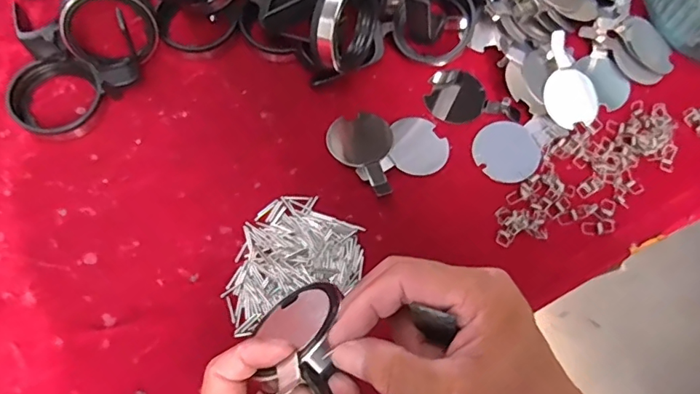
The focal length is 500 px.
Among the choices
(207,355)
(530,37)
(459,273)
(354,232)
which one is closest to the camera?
(459,273)

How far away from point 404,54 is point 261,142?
5.96 inches

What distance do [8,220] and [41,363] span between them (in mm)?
114

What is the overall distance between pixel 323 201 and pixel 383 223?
5.2 cm

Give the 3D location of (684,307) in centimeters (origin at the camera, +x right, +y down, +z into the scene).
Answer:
(76.8, 25.3, 115.4)

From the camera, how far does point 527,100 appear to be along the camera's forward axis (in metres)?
0.438

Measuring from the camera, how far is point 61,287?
1.223ft

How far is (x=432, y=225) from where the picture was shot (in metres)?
0.405

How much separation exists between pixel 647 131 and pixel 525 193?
132mm

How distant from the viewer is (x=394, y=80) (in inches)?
17.77

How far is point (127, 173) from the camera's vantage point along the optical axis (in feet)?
1.336

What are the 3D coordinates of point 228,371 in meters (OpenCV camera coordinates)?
(-0.066, 0.094, 0.270)

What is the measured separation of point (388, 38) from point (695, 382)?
1.083 m

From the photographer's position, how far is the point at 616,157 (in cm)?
43.5

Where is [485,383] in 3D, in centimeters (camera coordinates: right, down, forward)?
(6.0, 8.2, 22.1)

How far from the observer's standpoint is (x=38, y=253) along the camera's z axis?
0.379m

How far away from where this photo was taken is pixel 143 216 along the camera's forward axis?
0.397 m

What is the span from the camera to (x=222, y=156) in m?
0.417

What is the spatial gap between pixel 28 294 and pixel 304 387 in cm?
24.6

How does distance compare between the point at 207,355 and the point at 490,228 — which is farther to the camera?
the point at 490,228

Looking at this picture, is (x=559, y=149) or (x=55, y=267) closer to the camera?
(x=55, y=267)

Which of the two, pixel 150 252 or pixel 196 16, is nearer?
pixel 150 252

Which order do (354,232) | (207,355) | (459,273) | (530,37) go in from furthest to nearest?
(530,37) → (354,232) → (207,355) → (459,273)
